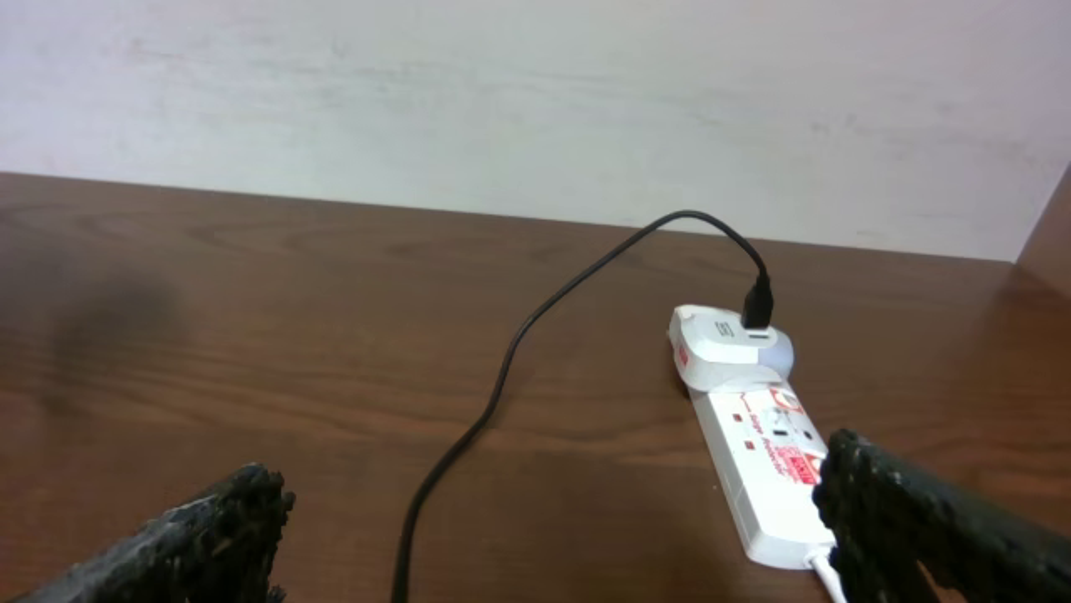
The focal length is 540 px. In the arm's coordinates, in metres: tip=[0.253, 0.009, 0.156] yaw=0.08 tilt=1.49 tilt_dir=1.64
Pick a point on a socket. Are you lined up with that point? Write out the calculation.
Socket: at (762, 444)
Spot straight below the gripper: below the picture
Error right in the picture ≈ 0.142 m
Error up in the picture ≈ 0.162 m
Picture right, in the arm's axes = (cos(yaw), sin(yaw)) = (cos(0.08), sin(0.08)) = (0.997, 0.080)
Picture up, in the arm's axes = (-sin(yaw), cos(yaw)) = (-0.080, 0.997)
Move = error right × picture right + error up × picture up = 0.142 × (0.997, 0.080) + 0.162 × (-0.080, 0.997) = (0.129, 0.173) m
Goal = tip + move = (0.253, 0.009) + (0.129, 0.173) = (0.382, 0.182) m
Distance to move = √(0.129² + 0.173²) = 0.216 m
Lined up (within 0.02 m)? 0.216 ≥ 0.02, so no
